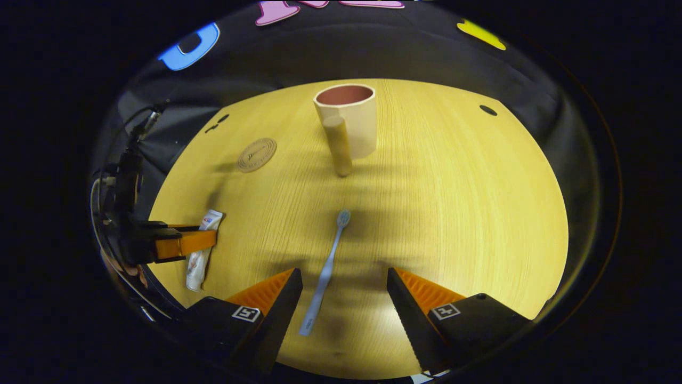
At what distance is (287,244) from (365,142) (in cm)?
17.8

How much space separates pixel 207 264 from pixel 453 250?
13.94 inches

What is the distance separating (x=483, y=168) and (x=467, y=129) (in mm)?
113

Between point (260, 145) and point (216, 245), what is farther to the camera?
point (260, 145)

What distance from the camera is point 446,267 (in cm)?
14.8

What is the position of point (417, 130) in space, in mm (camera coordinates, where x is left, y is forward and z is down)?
(-132, 256, -130)

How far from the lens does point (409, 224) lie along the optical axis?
182 millimetres

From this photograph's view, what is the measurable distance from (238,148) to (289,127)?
130 mm

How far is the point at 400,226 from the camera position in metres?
0.183

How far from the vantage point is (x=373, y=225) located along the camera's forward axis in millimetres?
189

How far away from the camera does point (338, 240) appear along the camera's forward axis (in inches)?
7.33

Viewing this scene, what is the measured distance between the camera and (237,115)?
0.436m

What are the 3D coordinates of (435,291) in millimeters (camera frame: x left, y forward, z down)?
(-66, 90, 76)

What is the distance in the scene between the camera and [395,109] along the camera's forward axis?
11.72 inches

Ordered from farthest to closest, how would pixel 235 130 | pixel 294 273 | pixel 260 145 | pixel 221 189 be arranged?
pixel 235 130, pixel 260 145, pixel 221 189, pixel 294 273

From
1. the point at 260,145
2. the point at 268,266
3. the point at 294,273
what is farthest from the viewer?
the point at 260,145

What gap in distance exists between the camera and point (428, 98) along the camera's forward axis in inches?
12.27

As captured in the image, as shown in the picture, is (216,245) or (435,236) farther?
(216,245)

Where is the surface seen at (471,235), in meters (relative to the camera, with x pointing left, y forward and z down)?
(-0.156, 0.158, 0.053)

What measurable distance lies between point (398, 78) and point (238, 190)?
54.6 centimetres

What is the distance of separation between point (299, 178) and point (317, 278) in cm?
15.7

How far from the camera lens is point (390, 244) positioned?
0.175 meters
